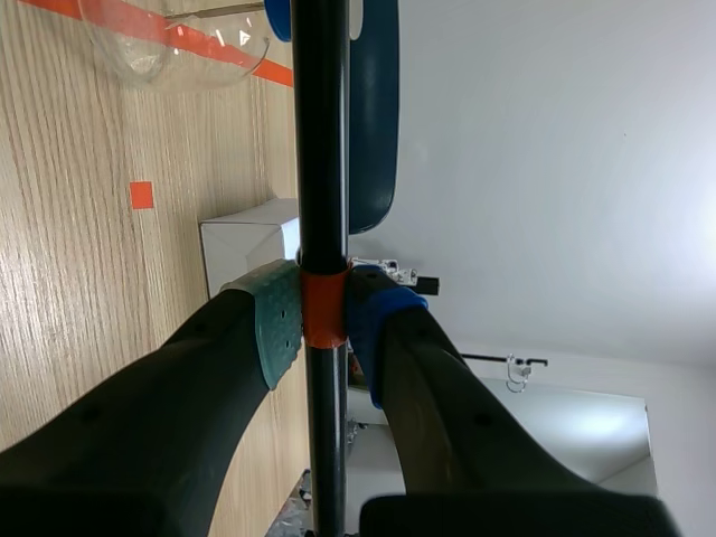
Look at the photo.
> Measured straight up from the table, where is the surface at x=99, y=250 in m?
0.000
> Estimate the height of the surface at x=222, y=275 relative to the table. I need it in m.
0.017
